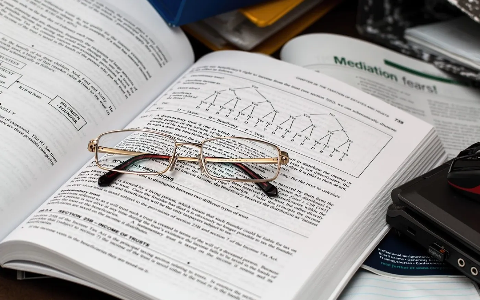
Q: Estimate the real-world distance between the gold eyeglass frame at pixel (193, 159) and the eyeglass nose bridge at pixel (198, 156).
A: 0.6 cm
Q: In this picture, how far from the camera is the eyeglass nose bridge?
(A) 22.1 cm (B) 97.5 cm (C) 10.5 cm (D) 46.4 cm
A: D
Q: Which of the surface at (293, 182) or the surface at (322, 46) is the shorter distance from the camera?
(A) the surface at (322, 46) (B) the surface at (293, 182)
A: B
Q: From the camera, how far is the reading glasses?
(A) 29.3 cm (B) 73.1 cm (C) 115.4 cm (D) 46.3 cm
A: D
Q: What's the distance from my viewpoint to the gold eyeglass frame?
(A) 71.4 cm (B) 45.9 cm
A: B
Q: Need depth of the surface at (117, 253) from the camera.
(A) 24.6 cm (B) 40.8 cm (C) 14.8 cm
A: B
